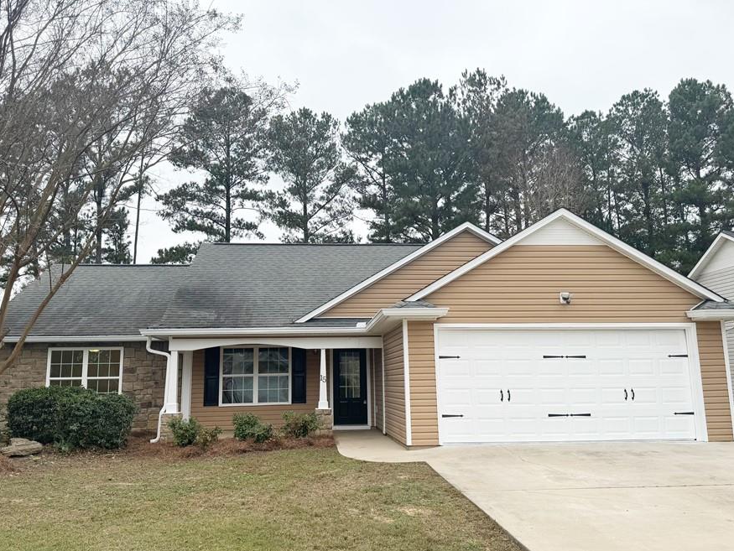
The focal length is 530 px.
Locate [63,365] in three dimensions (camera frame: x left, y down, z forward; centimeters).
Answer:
(714, 211, 1214)

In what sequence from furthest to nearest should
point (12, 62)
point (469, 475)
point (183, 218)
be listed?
point (183, 218)
point (12, 62)
point (469, 475)

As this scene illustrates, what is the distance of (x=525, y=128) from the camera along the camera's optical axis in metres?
26.5

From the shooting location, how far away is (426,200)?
2556 centimetres

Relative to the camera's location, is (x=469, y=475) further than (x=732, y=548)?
Yes

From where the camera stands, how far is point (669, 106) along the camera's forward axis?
2777 cm

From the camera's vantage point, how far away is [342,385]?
12721 mm

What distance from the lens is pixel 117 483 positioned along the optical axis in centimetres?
705

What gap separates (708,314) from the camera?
976 cm

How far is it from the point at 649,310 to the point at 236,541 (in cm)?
849

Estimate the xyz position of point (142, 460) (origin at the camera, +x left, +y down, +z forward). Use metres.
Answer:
(3.87, 3.19, 8.91)

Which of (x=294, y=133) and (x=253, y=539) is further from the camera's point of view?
(x=294, y=133)

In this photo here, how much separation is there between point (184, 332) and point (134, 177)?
10.7 ft

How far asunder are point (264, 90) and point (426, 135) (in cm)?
1664

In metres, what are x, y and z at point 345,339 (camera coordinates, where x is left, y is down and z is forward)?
(0.48, 1.38, 11.44)

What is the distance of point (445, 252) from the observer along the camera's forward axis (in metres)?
13.2

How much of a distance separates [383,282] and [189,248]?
15.6 m

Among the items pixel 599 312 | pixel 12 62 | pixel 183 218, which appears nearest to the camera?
pixel 12 62

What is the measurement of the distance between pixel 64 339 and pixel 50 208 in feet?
13.7

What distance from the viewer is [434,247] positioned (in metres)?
13.1

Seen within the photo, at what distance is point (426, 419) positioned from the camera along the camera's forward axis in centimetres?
920

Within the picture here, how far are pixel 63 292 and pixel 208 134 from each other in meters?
6.52

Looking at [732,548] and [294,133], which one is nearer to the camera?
[732,548]
